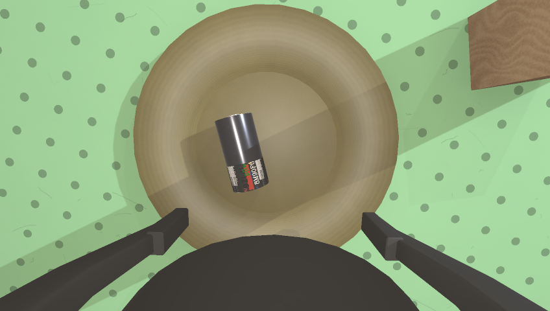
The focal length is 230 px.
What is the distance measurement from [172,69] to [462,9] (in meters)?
0.21

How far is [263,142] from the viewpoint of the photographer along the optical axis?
0.558 ft

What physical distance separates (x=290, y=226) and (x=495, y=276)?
175 millimetres

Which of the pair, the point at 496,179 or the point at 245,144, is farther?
the point at 496,179

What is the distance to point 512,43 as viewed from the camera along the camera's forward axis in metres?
0.14

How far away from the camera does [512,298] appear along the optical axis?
0.07 metres

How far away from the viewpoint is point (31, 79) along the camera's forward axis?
17.0 centimetres

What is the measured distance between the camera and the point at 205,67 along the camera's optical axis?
158mm

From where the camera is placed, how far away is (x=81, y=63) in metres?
0.17

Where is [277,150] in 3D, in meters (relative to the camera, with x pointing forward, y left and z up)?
(0.171, -0.002, 0.004)

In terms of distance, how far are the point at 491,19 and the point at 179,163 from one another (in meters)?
0.23

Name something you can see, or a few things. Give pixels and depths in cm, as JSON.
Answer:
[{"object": "plate", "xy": [297, 120], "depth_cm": 16.8}, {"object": "battery", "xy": [242, 152], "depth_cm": 14.5}, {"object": "block", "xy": [509, 43], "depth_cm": 13.7}]

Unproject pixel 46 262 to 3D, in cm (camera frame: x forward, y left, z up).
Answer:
(18.8, 19.0, -8.9)

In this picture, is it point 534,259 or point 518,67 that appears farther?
point 534,259

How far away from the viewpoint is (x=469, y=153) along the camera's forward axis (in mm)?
174

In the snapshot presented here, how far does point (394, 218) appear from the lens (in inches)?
7.11

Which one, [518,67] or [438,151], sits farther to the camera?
[438,151]

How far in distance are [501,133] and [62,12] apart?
1.106ft
